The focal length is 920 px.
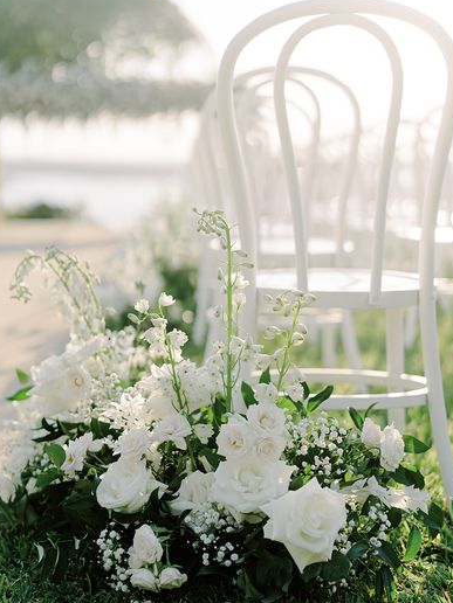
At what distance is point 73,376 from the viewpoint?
1.97m

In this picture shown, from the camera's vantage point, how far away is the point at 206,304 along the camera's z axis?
14.2ft

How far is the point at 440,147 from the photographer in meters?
2.01

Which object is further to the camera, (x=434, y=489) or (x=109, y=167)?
(x=109, y=167)

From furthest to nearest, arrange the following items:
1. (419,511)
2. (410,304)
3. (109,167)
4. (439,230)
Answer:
(109,167) → (439,230) → (410,304) → (419,511)

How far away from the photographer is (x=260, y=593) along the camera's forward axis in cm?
164

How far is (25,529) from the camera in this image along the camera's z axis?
200 centimetres

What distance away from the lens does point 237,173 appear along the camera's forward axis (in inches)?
77.9

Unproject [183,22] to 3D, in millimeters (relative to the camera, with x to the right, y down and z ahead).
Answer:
(-721, -4643, 15365)

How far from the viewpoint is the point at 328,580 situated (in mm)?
1624

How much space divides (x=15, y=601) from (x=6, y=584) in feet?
0.20

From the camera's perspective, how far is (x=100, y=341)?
2.01 metres

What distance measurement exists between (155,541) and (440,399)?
2.71ft

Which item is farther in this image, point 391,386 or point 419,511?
point 391,386

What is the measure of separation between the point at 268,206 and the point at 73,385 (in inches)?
118

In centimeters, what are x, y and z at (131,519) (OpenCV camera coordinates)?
(-18, 41, 171)

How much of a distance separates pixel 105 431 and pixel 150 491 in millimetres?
288

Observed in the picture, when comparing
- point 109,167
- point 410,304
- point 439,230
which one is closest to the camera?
point 410,304

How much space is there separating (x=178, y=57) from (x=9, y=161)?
18.0m

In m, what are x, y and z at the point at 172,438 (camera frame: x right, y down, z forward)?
(-0.10, 0.26, 1.70)

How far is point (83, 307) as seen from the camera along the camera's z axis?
2242 millimetres

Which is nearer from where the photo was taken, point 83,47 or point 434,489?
point 434,489

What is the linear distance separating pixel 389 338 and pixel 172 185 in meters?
7.99
